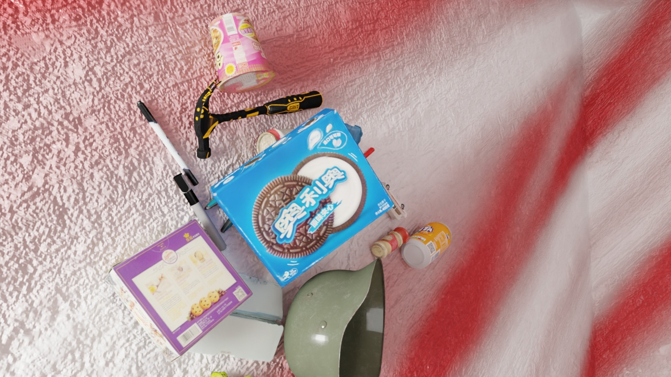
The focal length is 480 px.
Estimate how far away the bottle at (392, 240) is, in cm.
110.8
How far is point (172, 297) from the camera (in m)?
0.659
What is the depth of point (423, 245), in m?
1.153
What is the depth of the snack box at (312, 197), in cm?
78.8
